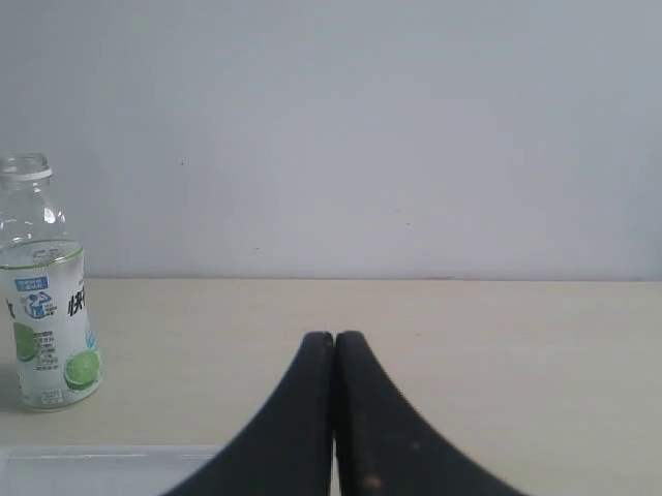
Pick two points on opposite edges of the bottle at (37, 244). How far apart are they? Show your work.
Actual span: about 21.0 cm
Edges: (23, 155), (64, 407)
Span in the image = sqrt((64 - 23)^2 + (407 - 155)^2) = 255 px
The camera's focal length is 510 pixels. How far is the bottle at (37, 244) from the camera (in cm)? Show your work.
Depth = focal length * actual span / span in the image = 510 * 21.0 / 255 = 42.0 cm
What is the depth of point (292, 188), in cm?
63.4
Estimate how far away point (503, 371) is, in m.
0.477
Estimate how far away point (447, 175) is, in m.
0.621
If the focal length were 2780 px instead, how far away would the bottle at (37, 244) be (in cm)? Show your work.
Depth = focal length * actual span / span in the image = 2780 * 21.0 / 255 = 228.9 cm
